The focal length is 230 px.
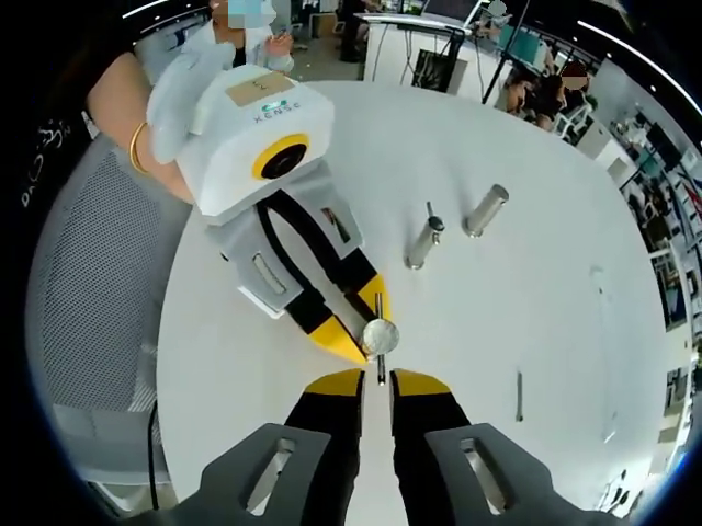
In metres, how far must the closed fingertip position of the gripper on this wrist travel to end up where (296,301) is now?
0.060

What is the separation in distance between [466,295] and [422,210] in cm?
10.0

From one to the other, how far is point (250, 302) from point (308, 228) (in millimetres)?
95

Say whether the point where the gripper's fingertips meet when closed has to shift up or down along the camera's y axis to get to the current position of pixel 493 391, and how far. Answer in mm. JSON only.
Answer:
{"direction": "down", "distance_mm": 51}

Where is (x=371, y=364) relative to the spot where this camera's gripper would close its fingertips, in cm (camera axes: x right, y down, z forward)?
(0.1, 1.4, 4.7)

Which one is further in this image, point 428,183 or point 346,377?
point 428,183

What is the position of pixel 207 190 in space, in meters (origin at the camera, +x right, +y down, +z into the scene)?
(-0.060, -0.029, 0.070)

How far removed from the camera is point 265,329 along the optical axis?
0.175m

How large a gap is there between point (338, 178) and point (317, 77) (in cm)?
267.6

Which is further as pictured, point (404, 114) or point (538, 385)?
point (404, 114)

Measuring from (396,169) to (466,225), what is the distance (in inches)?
4.21

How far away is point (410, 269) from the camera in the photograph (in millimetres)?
209

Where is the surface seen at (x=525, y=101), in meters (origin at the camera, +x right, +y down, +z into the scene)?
(1.380, -1.431, 1.240)

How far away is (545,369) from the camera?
17.5 cm

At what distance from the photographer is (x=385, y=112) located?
32.6 centimetres

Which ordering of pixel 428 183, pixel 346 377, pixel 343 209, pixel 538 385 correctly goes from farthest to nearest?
pixel 428 183 → pixel 538 385 → pixel 343 209 → pixel 346 377

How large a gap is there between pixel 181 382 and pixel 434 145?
420mm

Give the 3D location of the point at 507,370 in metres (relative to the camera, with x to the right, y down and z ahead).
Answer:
(0.134, 0.098, 0.175)

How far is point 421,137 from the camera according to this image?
0.301 metres

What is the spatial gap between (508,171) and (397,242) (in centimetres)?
24.7

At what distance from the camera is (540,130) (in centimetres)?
42.1

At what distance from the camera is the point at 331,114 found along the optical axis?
0.076m

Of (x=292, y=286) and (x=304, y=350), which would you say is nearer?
(x=292, y=286)

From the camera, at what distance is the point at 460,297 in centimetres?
20.2

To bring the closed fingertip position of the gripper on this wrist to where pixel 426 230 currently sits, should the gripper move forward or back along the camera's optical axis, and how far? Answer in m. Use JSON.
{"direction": "forward", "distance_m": 0.036}

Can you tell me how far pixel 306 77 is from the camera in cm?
191.1

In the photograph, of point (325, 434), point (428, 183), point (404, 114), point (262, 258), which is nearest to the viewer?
point (325, 434)
